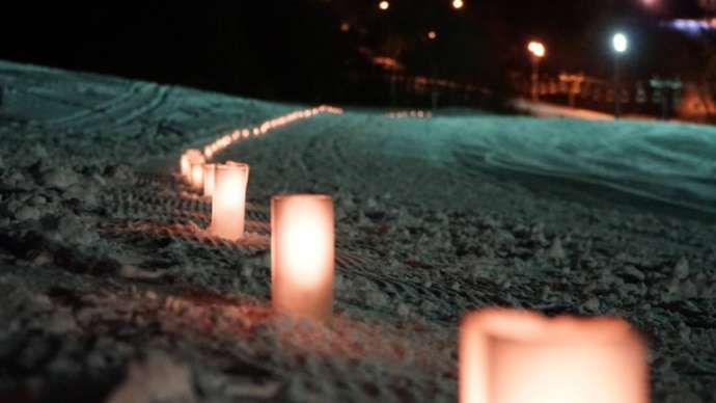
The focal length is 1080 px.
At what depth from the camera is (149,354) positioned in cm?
374

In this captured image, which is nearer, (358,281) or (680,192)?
(358,281)

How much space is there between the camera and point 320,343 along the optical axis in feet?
15.3

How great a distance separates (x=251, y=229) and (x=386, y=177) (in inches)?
339

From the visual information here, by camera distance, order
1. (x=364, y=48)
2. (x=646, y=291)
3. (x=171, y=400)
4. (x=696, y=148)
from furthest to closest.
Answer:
(x=364, y=48) → (x=696, y=148) → (x=646, y=291) → (x=171, y=400)

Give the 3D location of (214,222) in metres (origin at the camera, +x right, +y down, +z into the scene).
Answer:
(-1.08, 0.16, 8.08)

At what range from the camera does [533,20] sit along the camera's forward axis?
193 feet

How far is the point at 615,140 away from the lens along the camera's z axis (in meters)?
24.6

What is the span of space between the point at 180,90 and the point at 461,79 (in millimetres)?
26505

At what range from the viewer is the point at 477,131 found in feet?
87.2

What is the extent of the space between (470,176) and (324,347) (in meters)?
13.9

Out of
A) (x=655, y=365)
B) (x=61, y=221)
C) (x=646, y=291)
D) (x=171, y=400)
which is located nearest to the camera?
(x=171, y=400)

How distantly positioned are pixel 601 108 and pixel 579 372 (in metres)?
48.1

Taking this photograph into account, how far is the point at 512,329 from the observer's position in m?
3.21

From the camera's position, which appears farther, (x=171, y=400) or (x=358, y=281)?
(x=358, y=281)

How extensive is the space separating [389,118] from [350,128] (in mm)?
3617

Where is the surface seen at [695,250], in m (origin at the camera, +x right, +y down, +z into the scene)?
(3.69, 0.54, 11.74)

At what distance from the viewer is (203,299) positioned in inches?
210

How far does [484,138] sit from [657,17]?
29.9 meters

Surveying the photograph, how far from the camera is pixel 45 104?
24844 millimetres

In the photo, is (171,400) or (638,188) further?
(638,188)

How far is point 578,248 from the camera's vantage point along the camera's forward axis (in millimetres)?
10594

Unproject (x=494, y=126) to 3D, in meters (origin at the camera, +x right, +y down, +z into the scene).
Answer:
(3.54, -1.95, 27.92)
